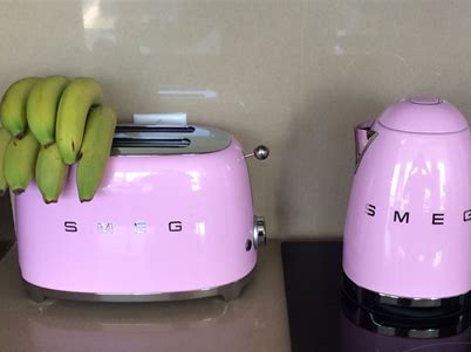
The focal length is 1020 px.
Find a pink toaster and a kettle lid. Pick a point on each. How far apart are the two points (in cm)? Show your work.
Pink toaster: pixel (147, 222), depth: about 120.7 cm
Kettle lid: pixel (423, 116), depth: about 117.3 cm
Gap across the image: about 34.5 cm
Depth gap = 120.7 - 117.3 = 3.4 cm
Straight-line distance = sqrt(gap across the image^2 + depth gap^2) = sqrt(34.5^2 + 3.4^2) = 34.7 cm
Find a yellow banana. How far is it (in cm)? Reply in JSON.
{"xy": [95, 151], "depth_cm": 116.3}
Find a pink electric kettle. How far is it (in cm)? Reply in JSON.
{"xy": [423, 207], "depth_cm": 118.1}
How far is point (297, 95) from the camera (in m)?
1.359
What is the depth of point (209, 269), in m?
1.241
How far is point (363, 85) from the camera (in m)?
1.358
